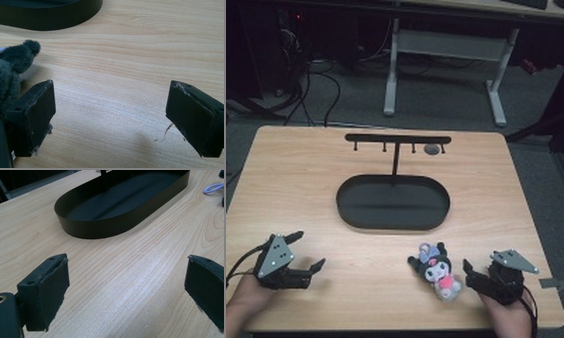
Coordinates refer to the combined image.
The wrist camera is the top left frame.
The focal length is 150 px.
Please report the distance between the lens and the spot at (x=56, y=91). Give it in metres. The depth is 0.14 m.
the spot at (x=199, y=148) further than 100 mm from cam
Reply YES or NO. NO
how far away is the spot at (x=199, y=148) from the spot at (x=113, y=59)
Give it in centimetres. roughly 11 cm
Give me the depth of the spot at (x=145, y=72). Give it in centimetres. Close to 16 cm.
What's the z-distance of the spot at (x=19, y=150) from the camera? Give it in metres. Somewhere near 0.06 m.
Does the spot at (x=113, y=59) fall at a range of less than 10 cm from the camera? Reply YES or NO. NO
